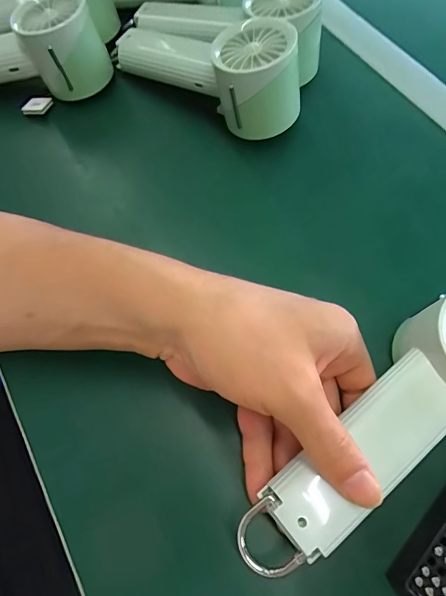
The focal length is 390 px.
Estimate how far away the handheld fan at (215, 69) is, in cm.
32.8
